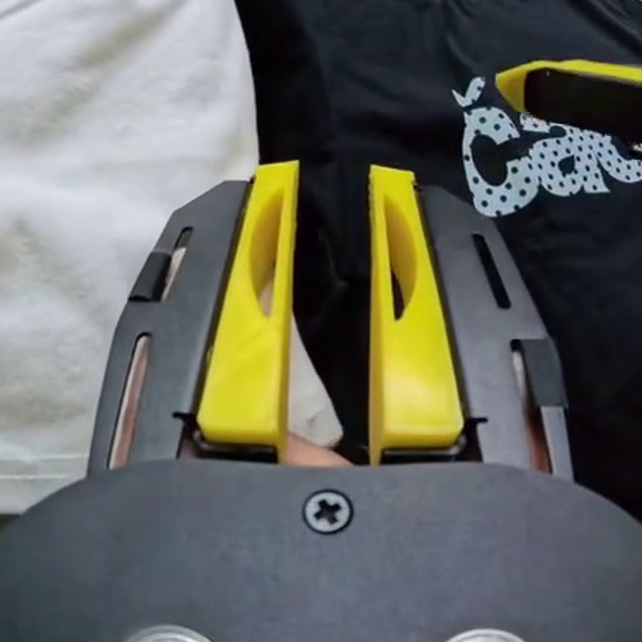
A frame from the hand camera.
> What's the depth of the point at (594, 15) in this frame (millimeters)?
359 mm
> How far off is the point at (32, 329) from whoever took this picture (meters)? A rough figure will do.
0.13 m
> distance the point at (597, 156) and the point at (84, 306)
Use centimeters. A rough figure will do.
43 cm
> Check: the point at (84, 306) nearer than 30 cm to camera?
yes
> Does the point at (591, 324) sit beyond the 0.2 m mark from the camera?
yes
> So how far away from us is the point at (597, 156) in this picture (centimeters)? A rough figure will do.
33 cm
